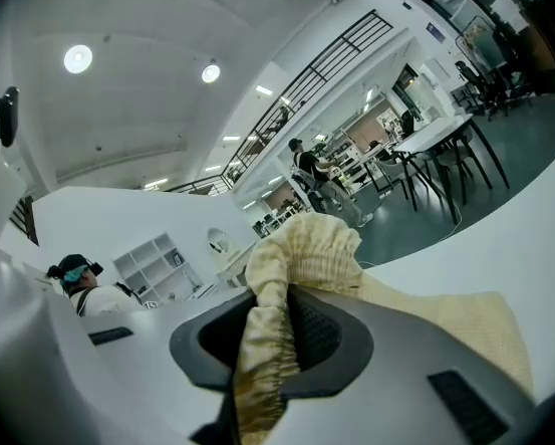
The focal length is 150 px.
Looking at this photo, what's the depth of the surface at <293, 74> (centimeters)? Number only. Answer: 345.4
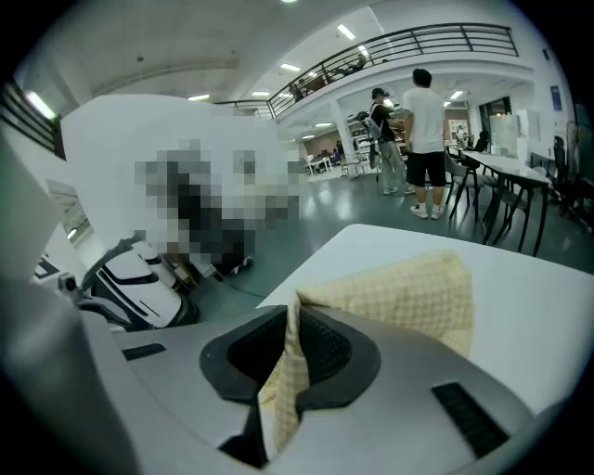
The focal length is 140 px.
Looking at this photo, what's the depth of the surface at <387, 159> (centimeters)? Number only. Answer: 197.6
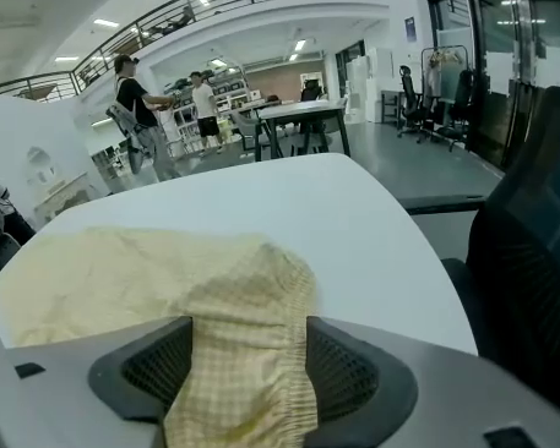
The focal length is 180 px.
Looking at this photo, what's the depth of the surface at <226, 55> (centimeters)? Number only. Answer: 422.0
